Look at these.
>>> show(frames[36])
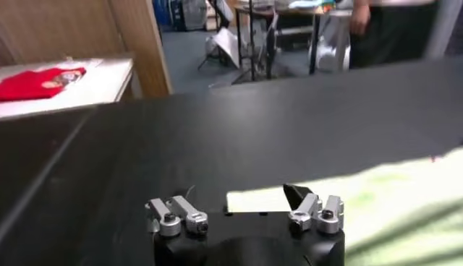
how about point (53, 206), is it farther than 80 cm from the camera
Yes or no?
No
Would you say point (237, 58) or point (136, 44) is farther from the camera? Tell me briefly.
That's point (237, 58).
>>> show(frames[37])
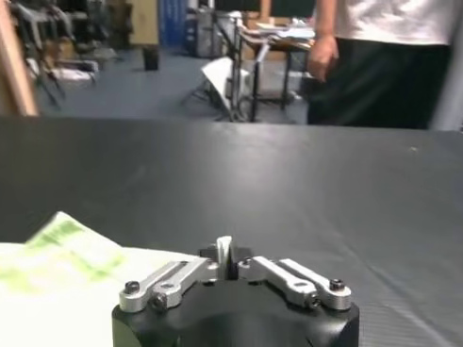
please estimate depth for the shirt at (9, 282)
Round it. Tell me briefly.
It's about 21 cm away.
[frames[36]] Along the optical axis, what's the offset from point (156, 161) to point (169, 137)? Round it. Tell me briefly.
My estimate is 6 cm.
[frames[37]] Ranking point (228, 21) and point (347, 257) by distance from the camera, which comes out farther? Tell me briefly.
point (228, 21)
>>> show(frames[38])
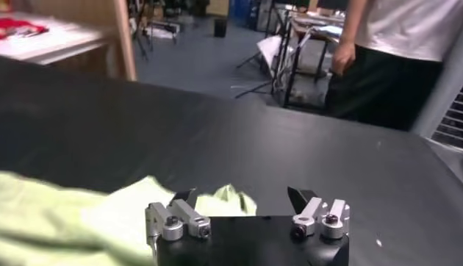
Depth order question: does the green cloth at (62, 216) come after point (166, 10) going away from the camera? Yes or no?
No
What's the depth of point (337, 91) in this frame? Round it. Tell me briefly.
The depth is 102 cm.
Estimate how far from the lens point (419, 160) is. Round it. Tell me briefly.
48 cm from the camera.
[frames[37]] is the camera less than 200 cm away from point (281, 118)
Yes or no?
No
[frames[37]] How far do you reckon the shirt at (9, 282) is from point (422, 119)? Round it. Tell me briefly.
It comes to 114 cm.
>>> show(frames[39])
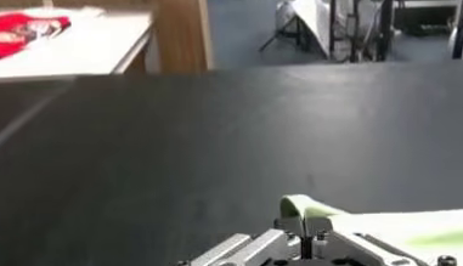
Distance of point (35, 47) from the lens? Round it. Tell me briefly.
I'd estimate 73 cm.
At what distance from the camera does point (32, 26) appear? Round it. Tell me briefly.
The camera is 77 cm from point (32, 26).
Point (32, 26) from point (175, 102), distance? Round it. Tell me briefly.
About 45 cm, straight-line.
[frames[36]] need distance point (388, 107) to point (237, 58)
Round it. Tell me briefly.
The distance is about 294 cm.
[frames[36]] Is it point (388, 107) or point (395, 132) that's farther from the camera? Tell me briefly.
Point (388, 107) is further away.
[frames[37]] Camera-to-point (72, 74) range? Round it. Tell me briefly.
419 cm from the camera.
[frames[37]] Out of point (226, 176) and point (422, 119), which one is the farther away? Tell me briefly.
Point (422, 119) is the more distant one.
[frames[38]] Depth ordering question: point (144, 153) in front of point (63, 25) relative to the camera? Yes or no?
Yes
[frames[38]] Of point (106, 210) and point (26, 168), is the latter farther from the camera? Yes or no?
Yes
